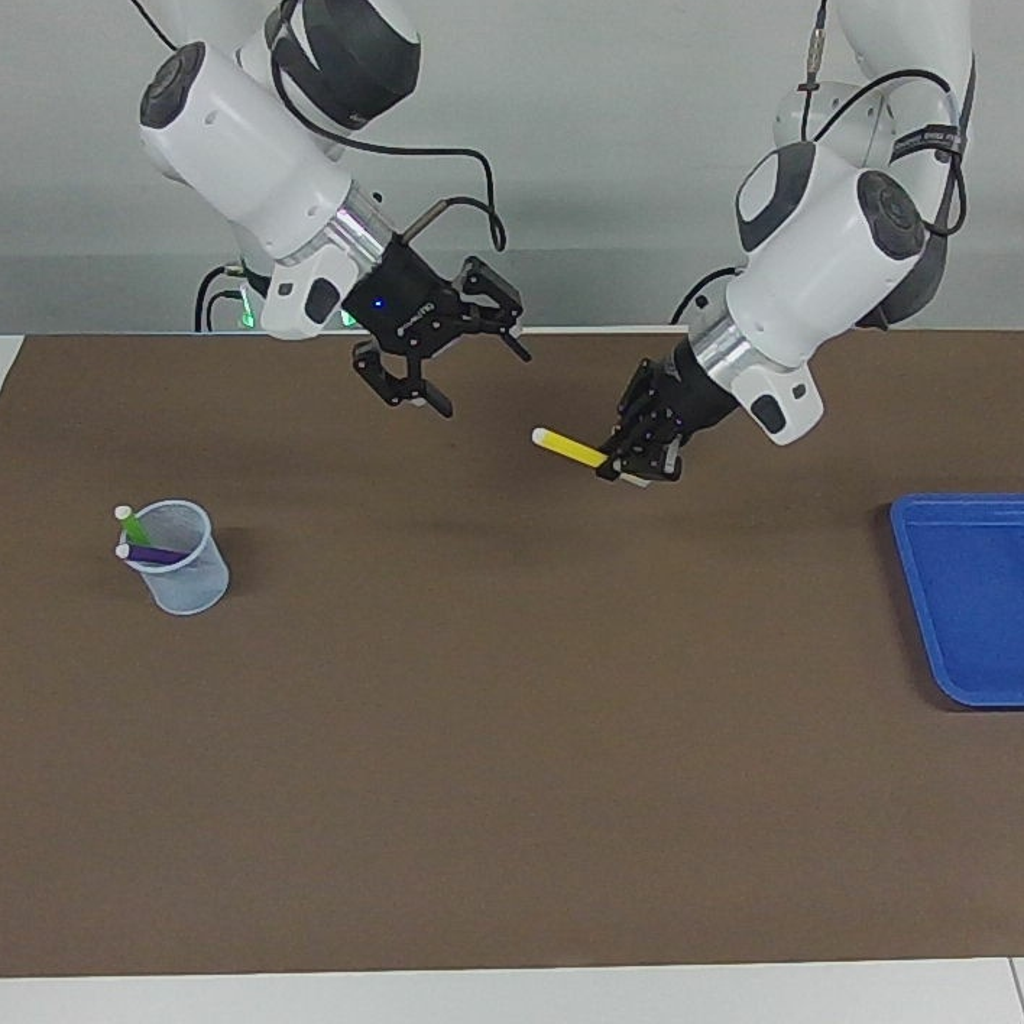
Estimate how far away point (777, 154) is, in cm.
68.5
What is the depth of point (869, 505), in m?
1.076
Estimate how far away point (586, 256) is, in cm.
193.3
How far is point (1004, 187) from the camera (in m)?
1.833
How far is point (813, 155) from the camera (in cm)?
67.5
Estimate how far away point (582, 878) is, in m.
0.830
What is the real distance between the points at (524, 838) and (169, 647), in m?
0.434
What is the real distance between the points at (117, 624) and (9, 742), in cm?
15.1
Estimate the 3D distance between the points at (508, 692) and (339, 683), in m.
0.179
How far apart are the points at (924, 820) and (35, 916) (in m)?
0.833
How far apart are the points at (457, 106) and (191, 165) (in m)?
1.141
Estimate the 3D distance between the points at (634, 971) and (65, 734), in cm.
60.6
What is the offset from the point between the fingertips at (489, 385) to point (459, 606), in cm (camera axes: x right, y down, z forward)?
-4.9, 22.4, 17.6
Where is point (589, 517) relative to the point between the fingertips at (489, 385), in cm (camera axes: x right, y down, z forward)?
9.8, 12.5, 25.3
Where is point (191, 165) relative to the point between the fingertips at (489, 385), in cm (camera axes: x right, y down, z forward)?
-18.4, -12.1, -21.3
